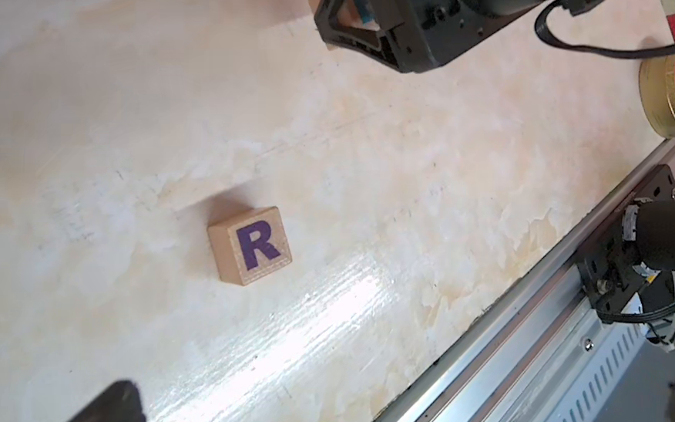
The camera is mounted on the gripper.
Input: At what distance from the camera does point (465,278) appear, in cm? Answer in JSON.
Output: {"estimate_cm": 38.5}
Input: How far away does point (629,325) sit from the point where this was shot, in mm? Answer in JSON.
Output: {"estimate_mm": 491}
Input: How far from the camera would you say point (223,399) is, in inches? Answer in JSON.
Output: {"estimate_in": 11.6}
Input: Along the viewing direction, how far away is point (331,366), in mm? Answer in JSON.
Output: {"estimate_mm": 328}
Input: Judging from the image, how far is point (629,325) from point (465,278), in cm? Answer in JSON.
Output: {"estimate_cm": 22.0}
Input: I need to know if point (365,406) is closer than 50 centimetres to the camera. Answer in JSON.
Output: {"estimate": true}
